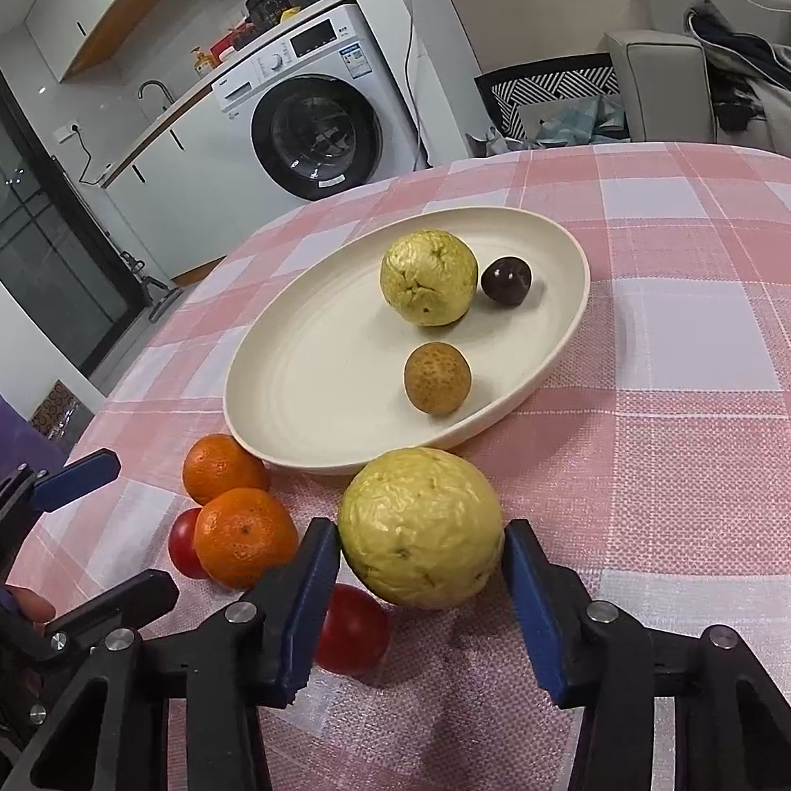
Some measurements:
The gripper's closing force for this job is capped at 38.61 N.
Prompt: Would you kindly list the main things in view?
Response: Fruit, plate, tablecloth, gripper jaws, washing machine, sofa

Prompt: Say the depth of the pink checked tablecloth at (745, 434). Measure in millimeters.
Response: 120

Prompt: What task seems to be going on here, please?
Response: Picking up or placing fruit

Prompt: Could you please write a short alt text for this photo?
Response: A gripper reaches around a wrinkled yellow fruit on a checked tablecloth in a home.

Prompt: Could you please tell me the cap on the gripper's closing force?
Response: The gripper's closing force is capped at 38.61 N.

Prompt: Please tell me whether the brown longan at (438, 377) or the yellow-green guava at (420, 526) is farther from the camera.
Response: brown longan

